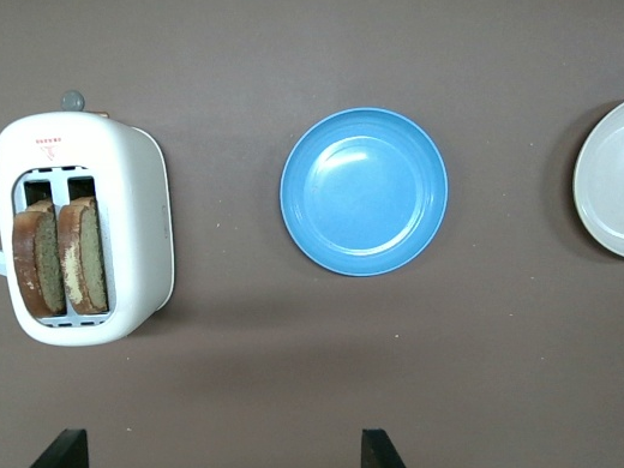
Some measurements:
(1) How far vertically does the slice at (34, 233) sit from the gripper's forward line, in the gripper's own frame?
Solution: Around 0.067 m up, I think.
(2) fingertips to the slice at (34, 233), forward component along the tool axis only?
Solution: 0.231 m in the pointing direction.
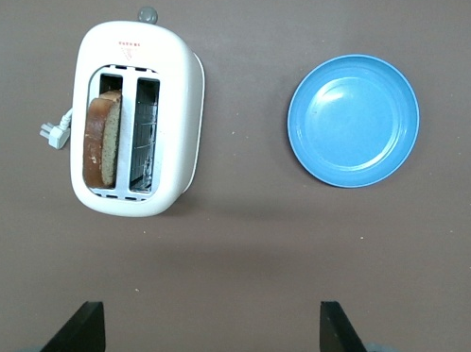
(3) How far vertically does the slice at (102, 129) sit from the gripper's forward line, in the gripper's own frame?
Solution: Around 0.085 m up, I think.
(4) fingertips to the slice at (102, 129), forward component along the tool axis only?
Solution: 0.208 m in the pointing direction.
